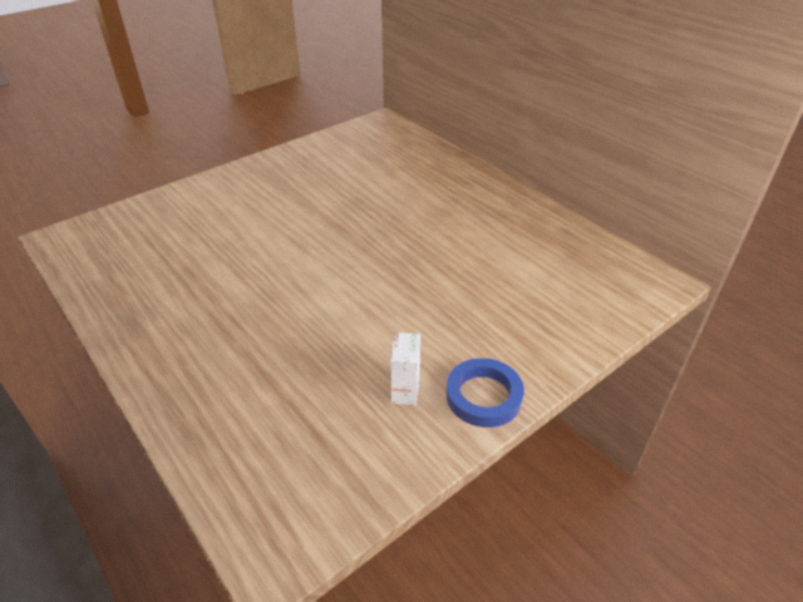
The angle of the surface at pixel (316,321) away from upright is 90 deg.
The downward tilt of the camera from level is 42 deg.
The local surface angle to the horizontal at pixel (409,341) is 0 deg.
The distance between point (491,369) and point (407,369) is 15 centimetres.
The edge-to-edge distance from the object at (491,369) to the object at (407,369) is 4 centimetres.
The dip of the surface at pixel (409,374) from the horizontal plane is 90 deg.
